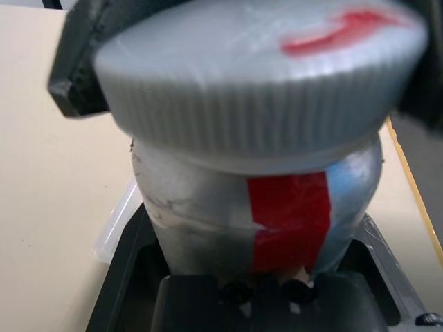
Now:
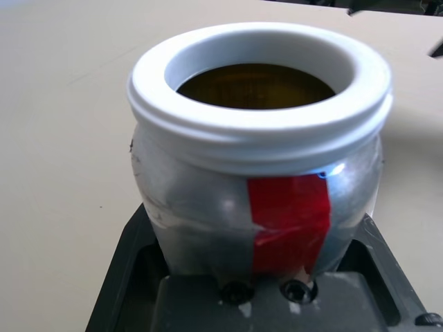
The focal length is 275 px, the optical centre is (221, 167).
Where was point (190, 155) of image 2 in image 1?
moved
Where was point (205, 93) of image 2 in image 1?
out of view
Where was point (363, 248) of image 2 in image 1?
on the gripper
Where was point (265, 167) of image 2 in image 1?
moved
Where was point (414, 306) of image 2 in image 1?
on the gripper
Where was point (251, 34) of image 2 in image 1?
out of view
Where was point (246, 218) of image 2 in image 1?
moved
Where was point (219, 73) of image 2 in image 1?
out of view
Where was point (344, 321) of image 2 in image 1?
on the gripper
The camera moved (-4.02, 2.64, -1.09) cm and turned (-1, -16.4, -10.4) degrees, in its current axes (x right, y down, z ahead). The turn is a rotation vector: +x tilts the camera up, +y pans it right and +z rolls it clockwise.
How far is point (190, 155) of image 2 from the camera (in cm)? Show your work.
Same point in image 1: it moved, so can't triangulate
Estimated depth ≈ 5.6 cm
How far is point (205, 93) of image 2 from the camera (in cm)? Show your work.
Same point in image 1: out of view, so can't triangulate
Estimated depth ≈ 8.8 cm
